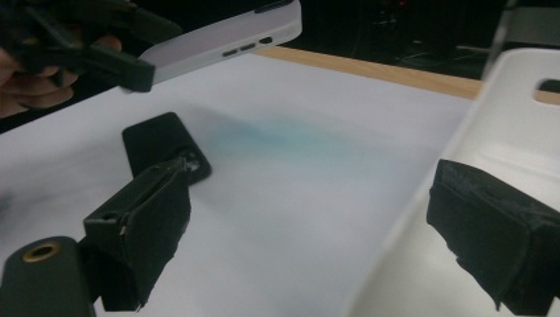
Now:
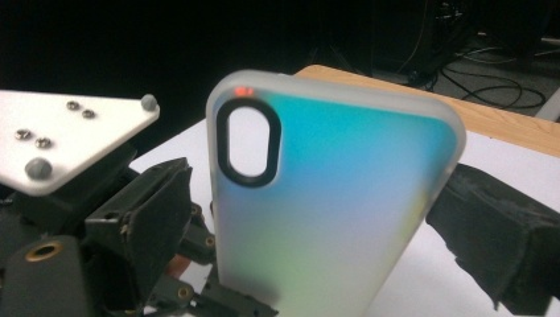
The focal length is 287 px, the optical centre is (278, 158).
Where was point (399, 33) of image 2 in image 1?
[340, 34]
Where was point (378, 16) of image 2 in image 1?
[321, 17]
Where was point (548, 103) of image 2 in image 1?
hidden
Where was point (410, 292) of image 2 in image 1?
[276, 171]
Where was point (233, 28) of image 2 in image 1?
[181, 19]
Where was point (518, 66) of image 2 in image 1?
[445, 69]
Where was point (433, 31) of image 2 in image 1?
[371, 33]
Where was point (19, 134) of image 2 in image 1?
out of view
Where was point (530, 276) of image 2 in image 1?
on the gripper
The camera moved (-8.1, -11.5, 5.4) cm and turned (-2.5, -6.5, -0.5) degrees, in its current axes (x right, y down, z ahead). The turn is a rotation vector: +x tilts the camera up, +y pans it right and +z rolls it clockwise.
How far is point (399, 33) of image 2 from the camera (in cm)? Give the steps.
Same point in image 1: (340, 34)
Lens distortion: small
Without the rotation = (340, 34) rotated by (2.5, 6.5, 0.5) degrees = (378, 15)
Shift in x = 378 − 399 = -21 px
Pixels from centre = 378 − 278 = 100 px
Depth = (focal length × move right − pixels from centre × move ahead) ÷ shift = (287 × (-8.1) − 100 × 5.4) ÷ (-21) = (-2324.7 − 540) ÷ (-21) = -2864.7 ÷ (-21) = 136.4 cm
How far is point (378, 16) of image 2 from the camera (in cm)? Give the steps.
Same point in image 1: (321, 17)
Lens distortion: small
Without the rotation = (321, 17) rotated by (2.5, 6.5, 0.5) degrees = (358, -2)
Shift in x = 358 − 378 = -20 px
Pixels from centre = 358 − 278 = 80 px
Depth = (focal length × move right − pixels from centre × move ahead) ÷ shift = (287 × (-8.1) − 80 × 5.4) ÷ (-20) = (-2324.7 − 432) ÷ (-20) = -2756.7 ÷ (-20) = 137.8 cm
